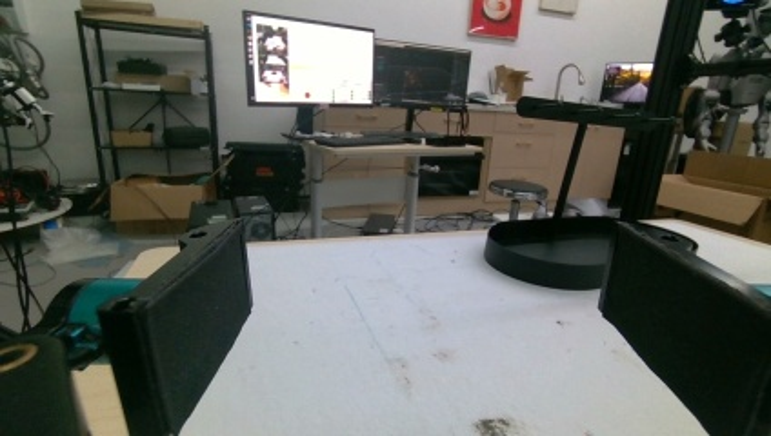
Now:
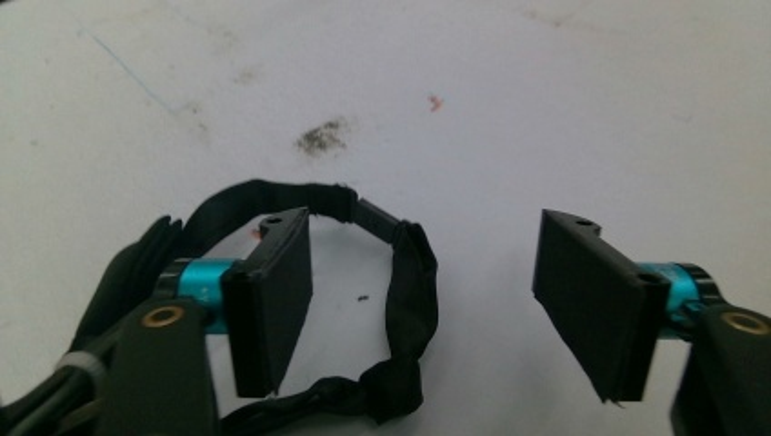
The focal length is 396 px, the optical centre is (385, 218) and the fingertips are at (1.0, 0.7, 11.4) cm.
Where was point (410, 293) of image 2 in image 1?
out of view
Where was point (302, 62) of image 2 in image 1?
[485, 361]
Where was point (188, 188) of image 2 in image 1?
[390, 423]
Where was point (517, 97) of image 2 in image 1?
out of view
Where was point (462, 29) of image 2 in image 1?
[618, 385]
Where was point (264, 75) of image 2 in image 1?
[456, 359]
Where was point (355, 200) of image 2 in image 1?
out of view
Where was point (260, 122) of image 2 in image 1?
[449, 395]
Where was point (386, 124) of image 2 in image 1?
out of view
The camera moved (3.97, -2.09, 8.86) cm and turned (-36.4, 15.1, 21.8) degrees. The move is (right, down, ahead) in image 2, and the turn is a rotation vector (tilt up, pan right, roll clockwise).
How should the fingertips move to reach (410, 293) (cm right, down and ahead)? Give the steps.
In image 1: out of view, so can't triangulate
Depth by eye ~ 11.6 cm
Right of the camera = (x - centre x) * depth / focal length = (410 - 385) * 11.6 / 396 = 0.7 cm
Down from the camera = (y - centre y) * depth / focal length = (293 - 218) * 11.6 / 396 = 2.2 cm
From the fingertips = (right, down, depth) - fingertips = (0.7, 2.2, 11.6) - (1.0, 0.7, 11.4) = (-0.3, 1.5, 0.2) cm
Would the fingertips close on that exact spot? maybe
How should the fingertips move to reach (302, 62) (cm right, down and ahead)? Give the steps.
In image 1: (485, 361)
Lens distortion: small
With the camera's turn undone = (485, 361) rotated by (36.4, -15.1, -21.8) degrees = (373, 78)
Shift in x = 373 - 302 = 71 px
Pixels from centre = 373 - 385 = -12 px
Depth = (focal length * move right - pixels from centre * move ahead) / shift = (396 * 3.97 - (-12) * 8.86) / 71 = (1572.12 - (-106.32)) / 71 = 1678.44 / 71 = 23.6 cm
Right of the camera = (x - centre x) * depth / focal length = (302 - 385) * 23.6 / 396 = -4.9 cm
Down from the camera = (y - centre y) * depth / focal length = (62 - 218) * 23.6 / 396 = -9.3 cm
From the fingertips = (right, down, depth) - fingertips = (-4.9, -9.3, 23.6) - (1.0, 0.7, 11.4) = (-5.9, -10.0, 12.2) cm
Would the fingertips close on that exact spot? no
